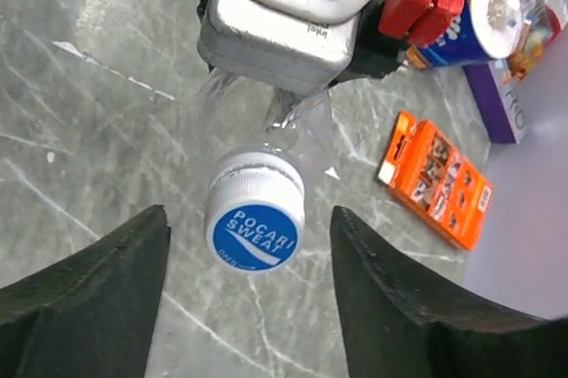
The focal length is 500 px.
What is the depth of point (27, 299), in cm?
7.9
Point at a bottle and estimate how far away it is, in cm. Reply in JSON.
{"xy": [264, 136], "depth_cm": 16.8}
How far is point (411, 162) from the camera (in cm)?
60.1
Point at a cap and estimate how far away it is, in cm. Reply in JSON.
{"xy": [253, 208], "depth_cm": 14.3}
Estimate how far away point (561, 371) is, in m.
0.038
